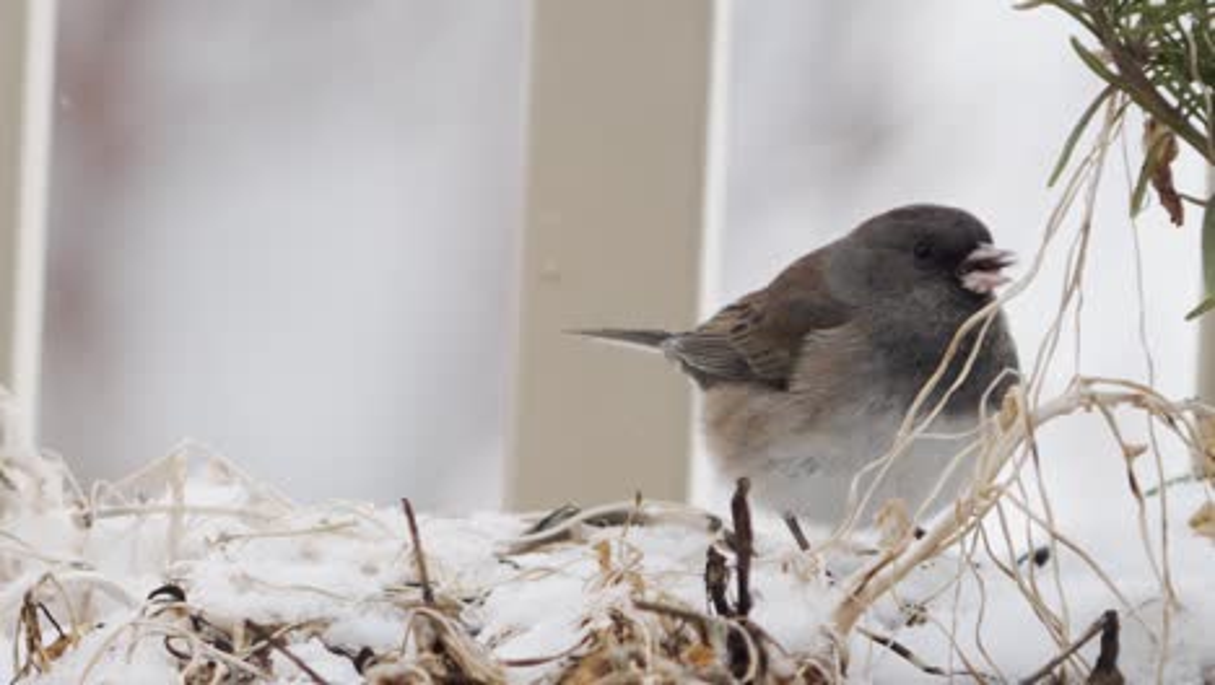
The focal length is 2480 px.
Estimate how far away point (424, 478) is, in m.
0.85
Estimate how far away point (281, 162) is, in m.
0.85
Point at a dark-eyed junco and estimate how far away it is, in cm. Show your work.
Location: (850, 361)
Edge pixels: (715, 450), (1011, 258)
Size in the image = √((1011 - 715)² + (450 - 258)²) = 353 px
Actual size ≈ 10.6 cm
Depth = focal length × actual size / size in the image = 2480 × 10.6 / 353 = 74.5 cm
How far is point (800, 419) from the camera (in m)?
0.74
